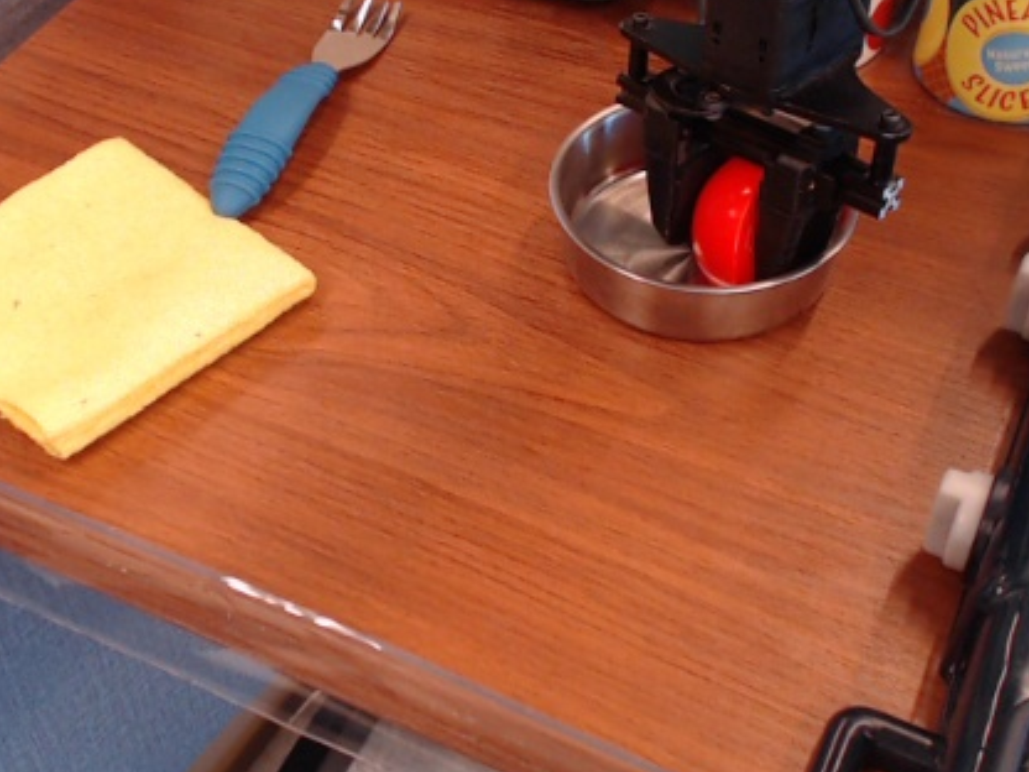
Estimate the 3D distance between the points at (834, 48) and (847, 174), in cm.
4.0
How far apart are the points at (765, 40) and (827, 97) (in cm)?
2.6
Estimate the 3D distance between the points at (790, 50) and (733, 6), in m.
0.02
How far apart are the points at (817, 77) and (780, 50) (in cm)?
2.4
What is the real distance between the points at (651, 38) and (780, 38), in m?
0.05
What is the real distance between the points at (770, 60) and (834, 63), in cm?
3.3
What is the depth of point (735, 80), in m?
0.44
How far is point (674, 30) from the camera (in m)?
0.47
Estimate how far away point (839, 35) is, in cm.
44.6
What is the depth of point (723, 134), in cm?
46.3
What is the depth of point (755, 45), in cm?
43.0
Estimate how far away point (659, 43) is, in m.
0.46
